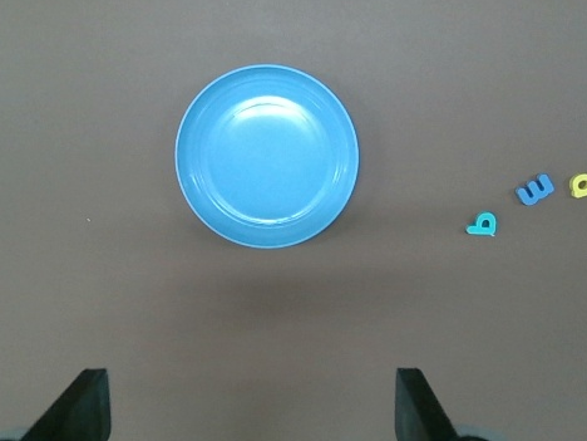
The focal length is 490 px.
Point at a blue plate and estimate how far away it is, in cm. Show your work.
Pixel: (265, 146)
Opposite edges: (267, 64), (267, 248)
Size in the image = 248 - 64 = 184 px
Real size ≈ 19.7 cm
Depth = focal length * real size / size in the image = 490 * 19.7 / 184 = 52.5 cm
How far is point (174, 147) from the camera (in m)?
0.548
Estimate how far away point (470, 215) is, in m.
0.551
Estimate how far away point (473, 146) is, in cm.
53.8
